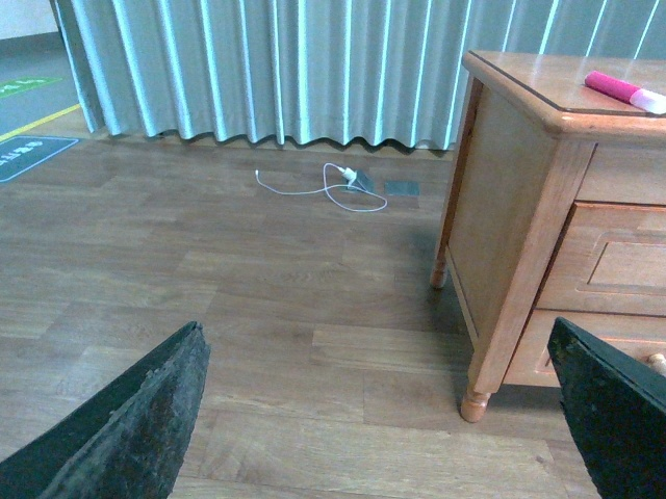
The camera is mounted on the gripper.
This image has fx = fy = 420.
The lateral move that lines the hand up with the pink marker is 29.1 cm to the right.
The picture puts the pink marker at a depth of 38.9 cm.
